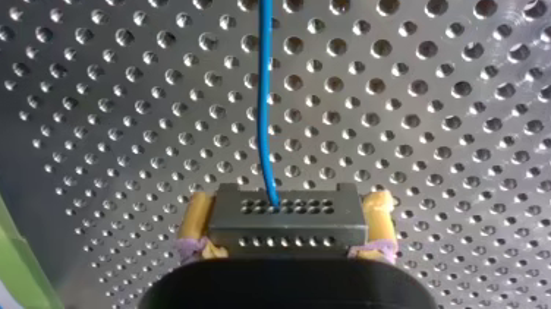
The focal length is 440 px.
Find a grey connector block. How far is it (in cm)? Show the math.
Pixel: (314, 226)
Edge pixels: (211, 219), (364, 219)
Size in the image = 364 - 211 = 153 px
Physical size ≈ 4.0 cm
Depth = focal length · physical size / size in the image = 440 · 4.0 / 153 = 11.5 cm
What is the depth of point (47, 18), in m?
0.21
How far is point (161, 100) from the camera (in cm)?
23.1
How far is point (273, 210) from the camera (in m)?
0.12
